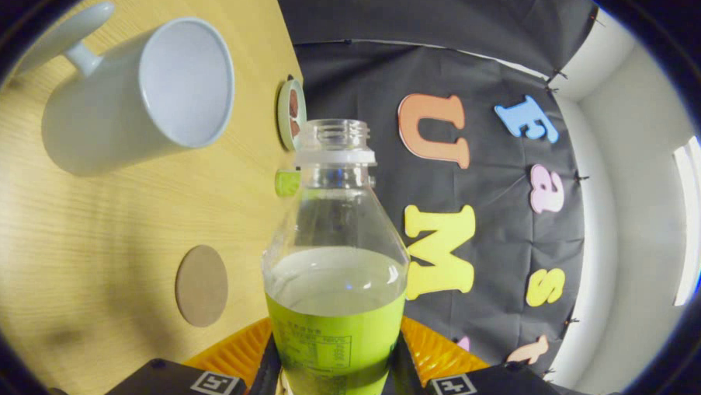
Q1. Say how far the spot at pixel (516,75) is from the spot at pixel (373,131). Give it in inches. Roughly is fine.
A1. ~35 inches

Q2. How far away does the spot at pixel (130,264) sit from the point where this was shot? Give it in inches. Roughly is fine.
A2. The camera is 5 inches from the spot at pixel (130,264).

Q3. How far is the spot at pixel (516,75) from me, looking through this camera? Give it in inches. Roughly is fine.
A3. It's roughly 35 inches from the lens.

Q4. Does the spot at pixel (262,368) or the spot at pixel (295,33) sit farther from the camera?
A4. The more distant is the spot at pixel (295,33).

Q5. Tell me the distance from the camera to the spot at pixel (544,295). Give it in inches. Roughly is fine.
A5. 29 inches or so.

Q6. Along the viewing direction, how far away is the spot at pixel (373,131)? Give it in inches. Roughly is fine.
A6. Depth: 31 inches.

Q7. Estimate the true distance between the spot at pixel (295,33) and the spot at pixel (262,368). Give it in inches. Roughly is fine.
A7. About 42 inches, straight-line.

